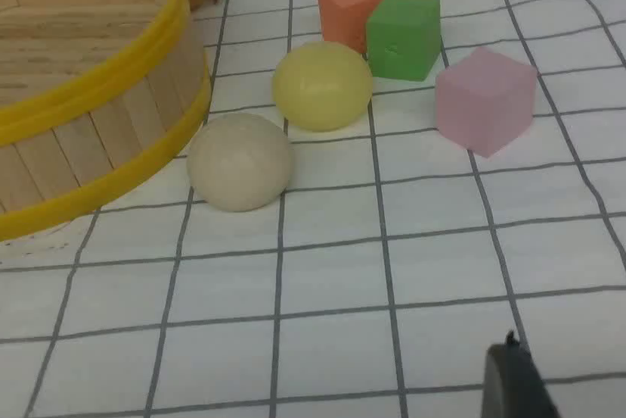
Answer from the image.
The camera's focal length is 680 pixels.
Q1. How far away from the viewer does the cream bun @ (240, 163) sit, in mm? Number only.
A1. 324

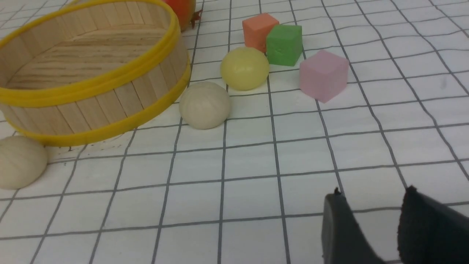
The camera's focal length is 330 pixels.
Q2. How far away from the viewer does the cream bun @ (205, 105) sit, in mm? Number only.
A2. 324

